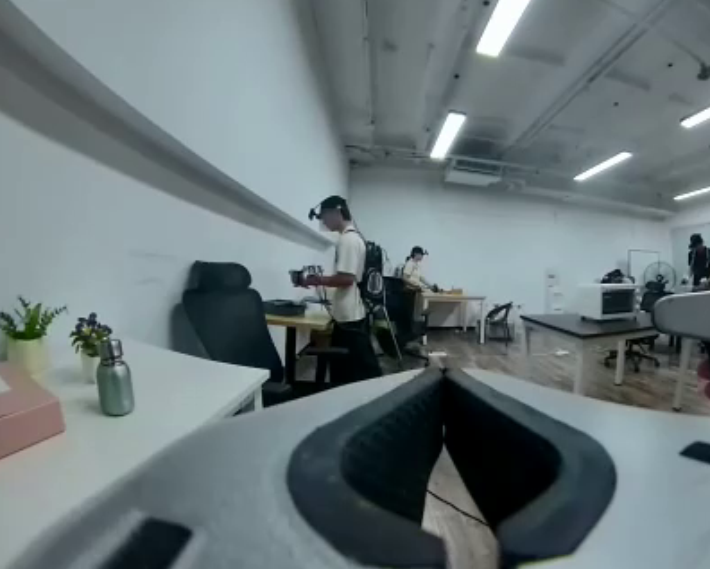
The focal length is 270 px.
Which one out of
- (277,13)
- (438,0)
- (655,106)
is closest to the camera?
(277,13)

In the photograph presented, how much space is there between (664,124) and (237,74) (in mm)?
5643

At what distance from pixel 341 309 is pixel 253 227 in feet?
2.847

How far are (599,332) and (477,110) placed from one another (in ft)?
10.952

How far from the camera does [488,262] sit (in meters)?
4.637

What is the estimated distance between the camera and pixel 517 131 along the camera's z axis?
330.1cm

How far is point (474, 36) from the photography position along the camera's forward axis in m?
1.782

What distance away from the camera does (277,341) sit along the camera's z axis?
2.408 metres

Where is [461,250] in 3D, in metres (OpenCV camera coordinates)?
(1.947, -0.605, 4.716)

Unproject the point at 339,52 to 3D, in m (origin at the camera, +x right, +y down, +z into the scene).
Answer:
(-0.304, -2.275, 2.200)

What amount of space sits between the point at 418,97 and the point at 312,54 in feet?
5.186

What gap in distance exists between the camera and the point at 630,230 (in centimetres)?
399.3

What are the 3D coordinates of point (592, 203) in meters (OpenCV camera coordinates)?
(5.064, -1.626, 4.196)

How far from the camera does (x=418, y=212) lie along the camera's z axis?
4838 mm

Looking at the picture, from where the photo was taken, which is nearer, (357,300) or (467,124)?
(357,300)

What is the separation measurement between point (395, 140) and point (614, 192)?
4.808 m

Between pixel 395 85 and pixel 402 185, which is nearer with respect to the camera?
pixel 395 85

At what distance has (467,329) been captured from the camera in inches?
185.44

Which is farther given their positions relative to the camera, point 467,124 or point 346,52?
point 467,124

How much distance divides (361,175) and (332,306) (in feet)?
12.501

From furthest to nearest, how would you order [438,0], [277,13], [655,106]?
[655,106] > [438,0] > [277,13]

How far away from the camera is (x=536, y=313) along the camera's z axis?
176.42 inches

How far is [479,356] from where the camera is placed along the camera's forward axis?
128.62 inches
